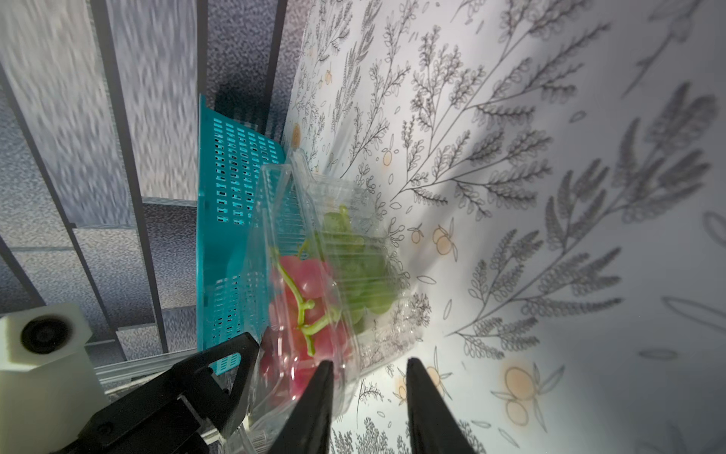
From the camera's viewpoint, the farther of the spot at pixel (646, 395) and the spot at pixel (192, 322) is the spot at pixel (192, 322).
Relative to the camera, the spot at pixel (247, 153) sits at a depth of 30.7 cm.
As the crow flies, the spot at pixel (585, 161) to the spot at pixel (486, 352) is 7.7 cm.
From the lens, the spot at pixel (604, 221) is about 7.7 cm away.
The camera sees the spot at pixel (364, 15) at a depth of 19.1 cm.
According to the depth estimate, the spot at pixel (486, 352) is 10.8 cm from the camera.
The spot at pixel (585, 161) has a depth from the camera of 8.0 cm.
